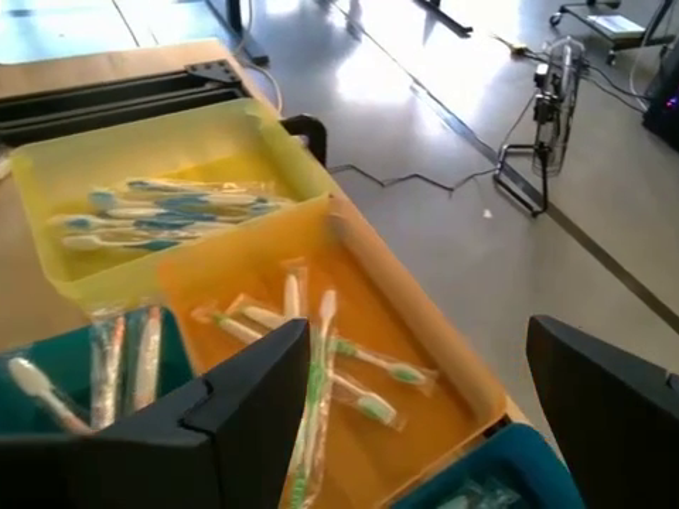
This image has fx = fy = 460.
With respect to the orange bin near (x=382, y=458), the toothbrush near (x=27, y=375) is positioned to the left in the frame.
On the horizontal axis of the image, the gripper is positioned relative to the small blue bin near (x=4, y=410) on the right.
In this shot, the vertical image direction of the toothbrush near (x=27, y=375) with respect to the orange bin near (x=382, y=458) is up.
